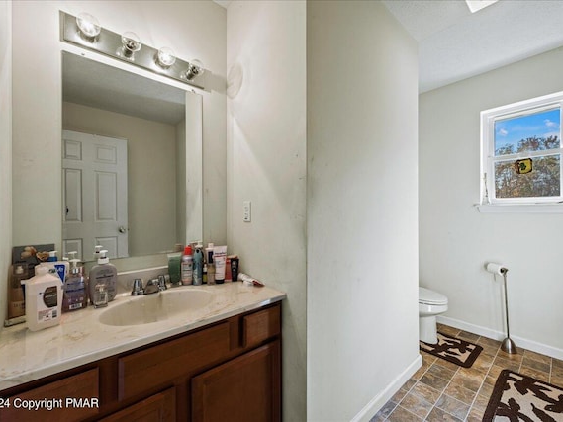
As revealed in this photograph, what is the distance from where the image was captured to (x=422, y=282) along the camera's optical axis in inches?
110

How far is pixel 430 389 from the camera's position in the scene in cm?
169

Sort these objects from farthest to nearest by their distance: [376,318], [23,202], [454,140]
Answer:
1. [454,140]
2. [376,318]
3. [23,202]

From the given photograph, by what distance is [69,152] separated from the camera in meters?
1.18

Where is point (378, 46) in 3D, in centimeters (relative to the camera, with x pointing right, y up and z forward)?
(60, 101, 156)

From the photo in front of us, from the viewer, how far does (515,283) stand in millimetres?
2182

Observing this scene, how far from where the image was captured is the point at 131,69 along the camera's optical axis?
1348mm

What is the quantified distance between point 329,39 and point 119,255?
1496 millimetres

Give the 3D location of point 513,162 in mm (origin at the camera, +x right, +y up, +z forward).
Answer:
(2085, 437, 2247)

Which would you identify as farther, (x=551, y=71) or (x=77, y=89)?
(x=551, y=71)

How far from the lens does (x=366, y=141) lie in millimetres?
1486

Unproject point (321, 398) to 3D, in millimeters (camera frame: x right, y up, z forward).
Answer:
(193, -904, 1235)

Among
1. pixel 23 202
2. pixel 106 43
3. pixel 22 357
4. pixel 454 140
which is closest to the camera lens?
pixel 22 357

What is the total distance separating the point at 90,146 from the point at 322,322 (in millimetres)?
1372

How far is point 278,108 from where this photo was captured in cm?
129

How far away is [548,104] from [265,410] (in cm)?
302

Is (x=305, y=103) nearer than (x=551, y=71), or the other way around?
(x=305, y=103)

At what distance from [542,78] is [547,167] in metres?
0.72

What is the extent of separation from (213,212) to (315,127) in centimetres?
81

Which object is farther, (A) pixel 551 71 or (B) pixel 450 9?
(A) pixel 551 71

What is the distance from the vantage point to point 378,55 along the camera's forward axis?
61.6 inches

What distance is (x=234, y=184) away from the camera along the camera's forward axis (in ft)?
5.25

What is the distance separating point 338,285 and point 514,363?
183 centimetres
